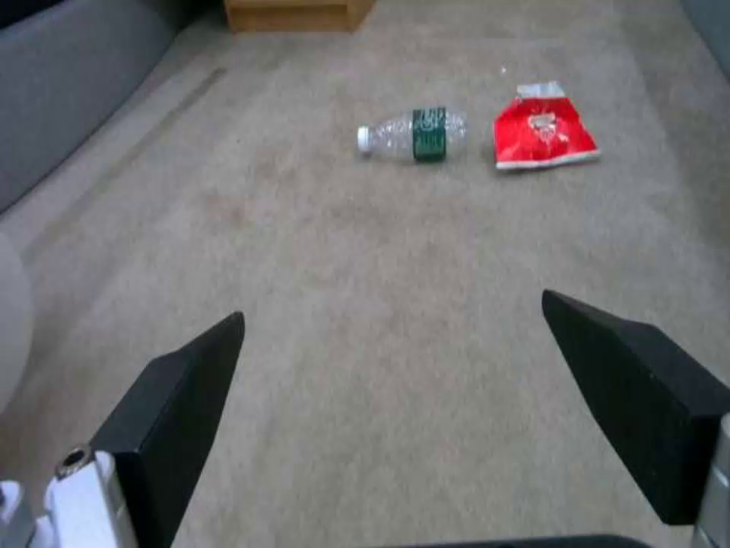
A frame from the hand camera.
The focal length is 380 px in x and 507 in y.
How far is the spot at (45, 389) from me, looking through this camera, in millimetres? 430 mm
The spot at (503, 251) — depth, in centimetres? 48.5 cm
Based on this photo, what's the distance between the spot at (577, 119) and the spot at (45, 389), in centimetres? 76.9 cm
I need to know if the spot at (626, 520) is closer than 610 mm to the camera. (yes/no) yes
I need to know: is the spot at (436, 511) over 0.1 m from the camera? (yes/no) yes
